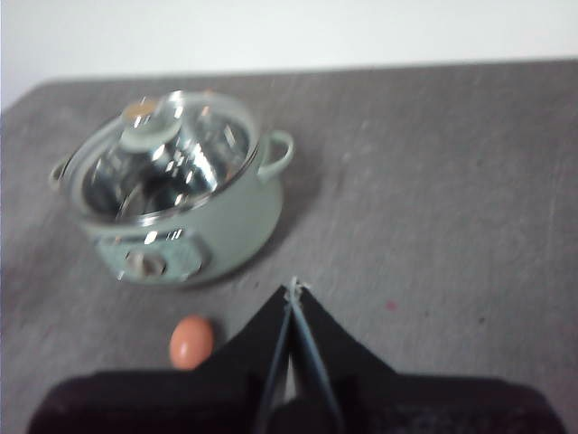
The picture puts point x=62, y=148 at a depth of 77.8 cm.
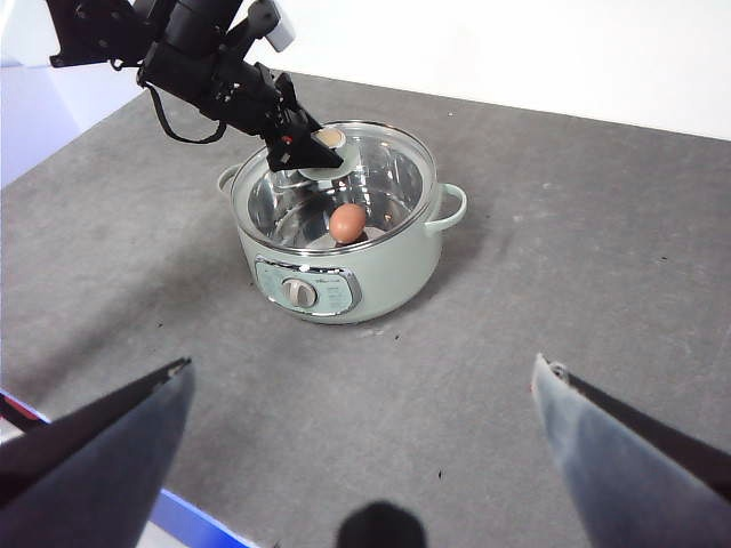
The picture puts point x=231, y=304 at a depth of 66.1 cm.
